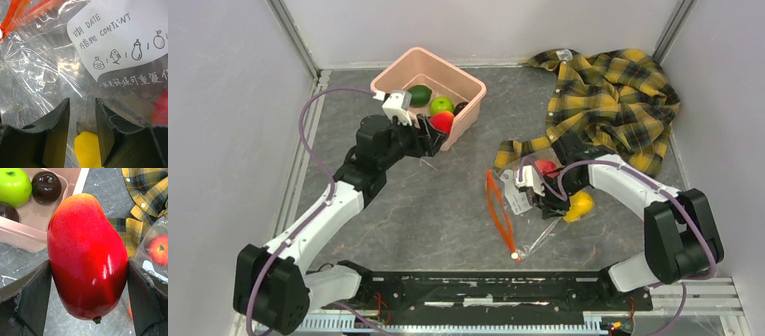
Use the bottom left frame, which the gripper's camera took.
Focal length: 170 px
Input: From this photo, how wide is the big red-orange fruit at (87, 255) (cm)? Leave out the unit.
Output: 6.0
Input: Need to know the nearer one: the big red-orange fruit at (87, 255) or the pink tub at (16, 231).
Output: big red-orange fruit
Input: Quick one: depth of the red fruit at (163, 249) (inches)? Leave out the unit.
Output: 15.2
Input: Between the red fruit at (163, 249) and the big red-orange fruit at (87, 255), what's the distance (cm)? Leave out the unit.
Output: 31.8
